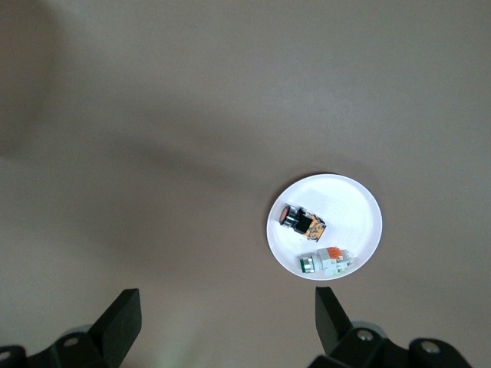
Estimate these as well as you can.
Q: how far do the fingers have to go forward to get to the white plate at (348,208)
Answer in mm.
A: 314 mm.
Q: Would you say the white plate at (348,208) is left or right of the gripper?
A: Right.
